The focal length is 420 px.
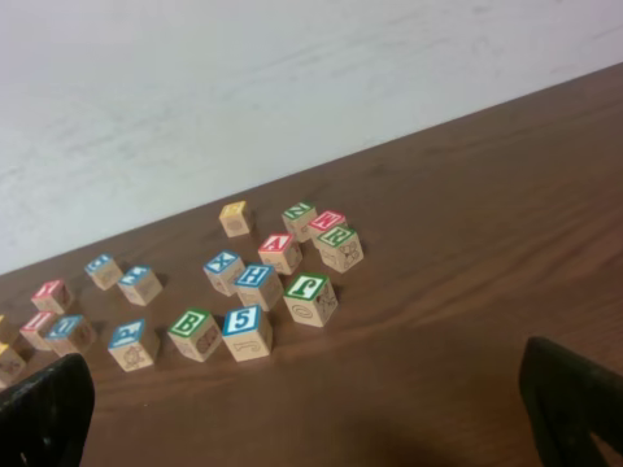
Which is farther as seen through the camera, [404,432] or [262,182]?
[262,182]

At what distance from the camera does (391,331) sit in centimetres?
31.9

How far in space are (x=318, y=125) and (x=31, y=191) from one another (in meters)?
0.426

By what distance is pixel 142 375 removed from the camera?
0.362m

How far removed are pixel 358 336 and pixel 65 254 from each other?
0.526m

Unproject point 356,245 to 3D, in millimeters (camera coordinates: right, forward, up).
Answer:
(41, 394, -11)

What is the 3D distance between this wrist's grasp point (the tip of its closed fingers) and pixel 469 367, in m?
0.216

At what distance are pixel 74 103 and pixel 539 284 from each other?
1.874 ft

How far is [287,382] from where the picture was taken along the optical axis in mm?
310

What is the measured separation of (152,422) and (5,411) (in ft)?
0.915

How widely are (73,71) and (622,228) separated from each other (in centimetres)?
61.3

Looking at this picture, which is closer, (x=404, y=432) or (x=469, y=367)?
(x=404, y=432)

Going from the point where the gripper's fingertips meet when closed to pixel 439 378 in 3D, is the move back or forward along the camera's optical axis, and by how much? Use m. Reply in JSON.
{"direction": "forward", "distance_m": 0.181}

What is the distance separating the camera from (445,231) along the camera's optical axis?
40.0 cm

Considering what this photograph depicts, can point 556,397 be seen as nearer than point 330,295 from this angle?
Yes

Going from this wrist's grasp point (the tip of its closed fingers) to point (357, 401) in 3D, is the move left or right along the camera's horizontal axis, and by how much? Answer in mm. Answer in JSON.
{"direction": "right", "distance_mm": 34}

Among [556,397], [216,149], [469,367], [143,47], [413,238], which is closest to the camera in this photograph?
[556,397]

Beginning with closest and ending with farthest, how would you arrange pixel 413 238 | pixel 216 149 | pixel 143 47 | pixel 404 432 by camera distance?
pixel 404 432, pixel 413 238, pixel 143 47, pixel 216 149

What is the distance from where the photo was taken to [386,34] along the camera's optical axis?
0.539 metres

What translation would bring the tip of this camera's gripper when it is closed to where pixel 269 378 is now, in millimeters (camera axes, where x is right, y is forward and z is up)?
(-28, 222, -75)

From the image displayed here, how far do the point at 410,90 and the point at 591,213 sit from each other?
0.298 m

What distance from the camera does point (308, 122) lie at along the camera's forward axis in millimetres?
585

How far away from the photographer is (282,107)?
571 mm

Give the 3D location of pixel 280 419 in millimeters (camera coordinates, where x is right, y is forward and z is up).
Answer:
(-21, 284, -126)

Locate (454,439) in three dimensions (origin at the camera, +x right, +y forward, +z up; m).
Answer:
(0.081, 0.241, -0.117)

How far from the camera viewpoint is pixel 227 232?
516 millimetres

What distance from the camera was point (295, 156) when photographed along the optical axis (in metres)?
0.608
